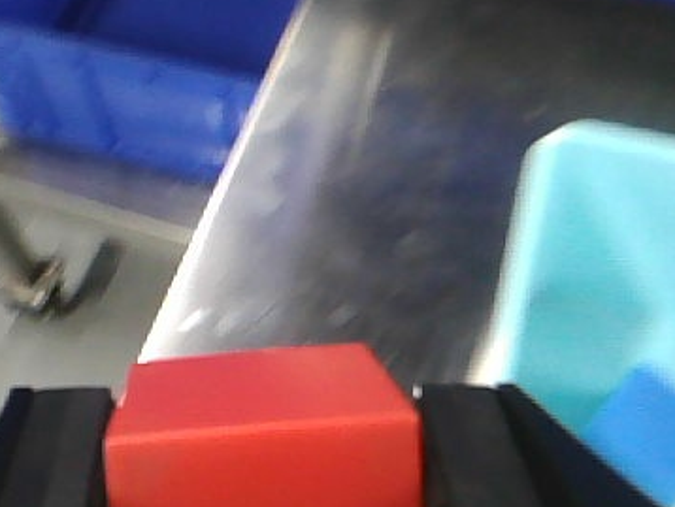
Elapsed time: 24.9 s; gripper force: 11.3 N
Need to know the nearer one: pixel (x=657, y=287) or pixel (x=82, y=457). pixel (x=82, y=457)
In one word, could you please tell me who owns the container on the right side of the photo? Unknown
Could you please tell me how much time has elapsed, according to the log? 24.9 s
What depth does the camera see pixel (x=272, y=396) at, in centimetres? 10.6
How far back from the lens is the blue block at (x=657, y=425), in centimetres? 33.7
Which lies at the greater depth: pixel (x=6, y=360) or pixel (x=208, y=289)? pixel (x=6, y=360)
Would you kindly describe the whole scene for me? A gripper with dark jaws holds a red block in front of a shiny, dark metallic surface. A light teal container with something blue inside is on the right, and a darker blue container is at the upper left. The picture is rather blurry, and a pale floor shows at the lower left.
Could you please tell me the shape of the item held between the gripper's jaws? It is a rectangular, box-like block with flat faces.
